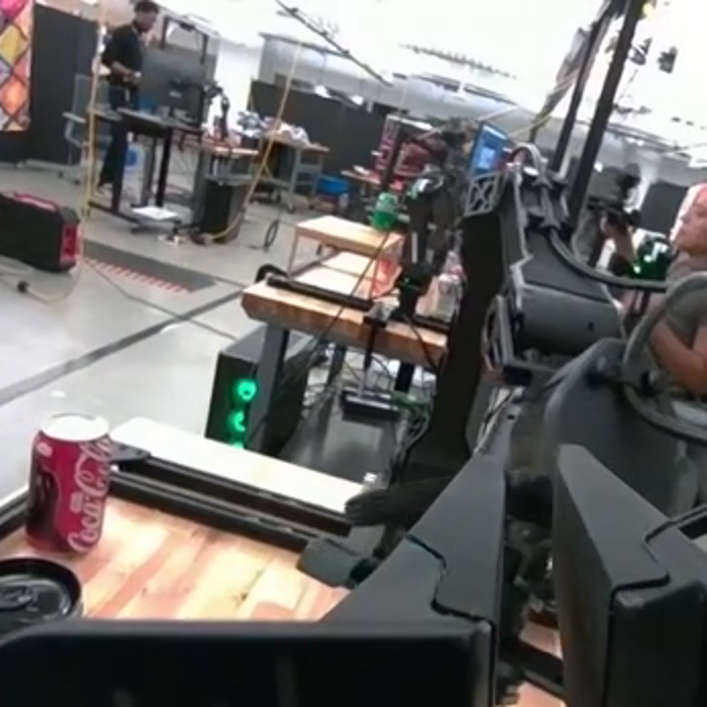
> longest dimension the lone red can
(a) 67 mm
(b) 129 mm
b
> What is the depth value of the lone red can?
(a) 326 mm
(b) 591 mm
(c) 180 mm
b
